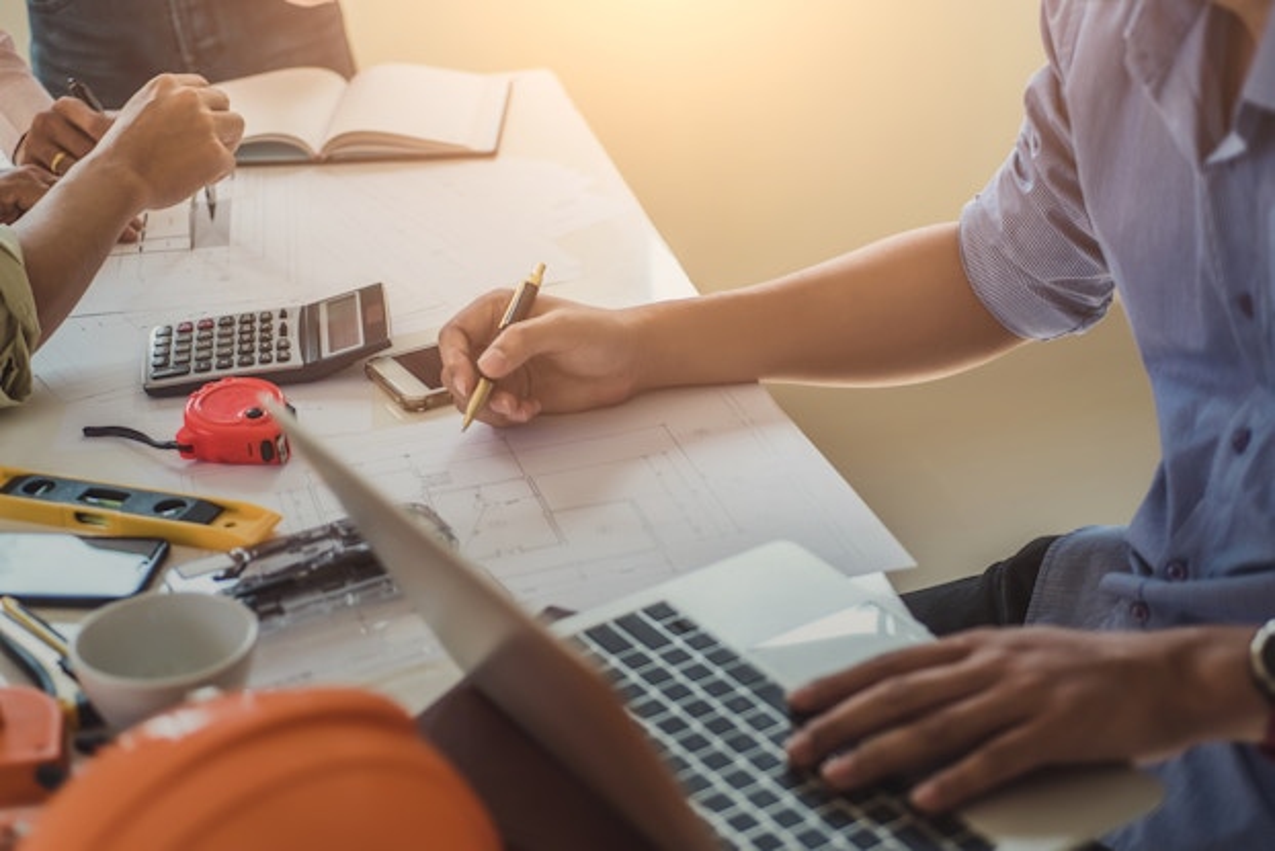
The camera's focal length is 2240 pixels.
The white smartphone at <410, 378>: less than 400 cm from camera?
yep
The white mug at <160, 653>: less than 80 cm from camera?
nope
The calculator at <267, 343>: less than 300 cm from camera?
yep
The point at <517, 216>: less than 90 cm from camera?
nope
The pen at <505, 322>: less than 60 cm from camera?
nope
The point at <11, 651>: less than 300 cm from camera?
yep
